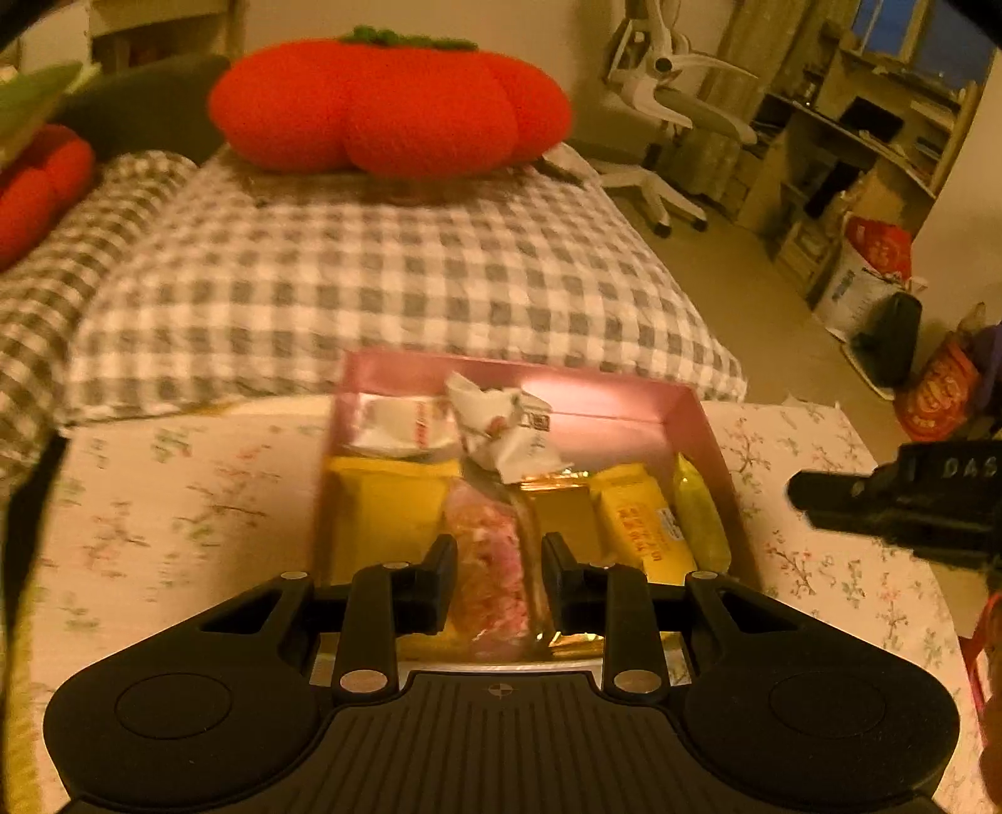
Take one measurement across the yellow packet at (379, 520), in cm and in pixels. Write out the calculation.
True span ≈ 5.6 cm
Opposite edges: (334, 520), (441, 520)
Apparent span = 441 - 334 = 107 px
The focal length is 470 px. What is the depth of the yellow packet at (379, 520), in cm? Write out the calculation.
Depth = focal length * true span / apparent span = 470 * 5.6 / 107 = 24.6 cm
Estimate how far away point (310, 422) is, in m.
0.30
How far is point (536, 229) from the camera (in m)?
0.39
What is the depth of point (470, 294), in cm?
32.2
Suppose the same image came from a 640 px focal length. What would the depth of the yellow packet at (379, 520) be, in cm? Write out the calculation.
Depth = focal length * true span / apparent span = 640 * 5.6 / 107 = 33.5 cm
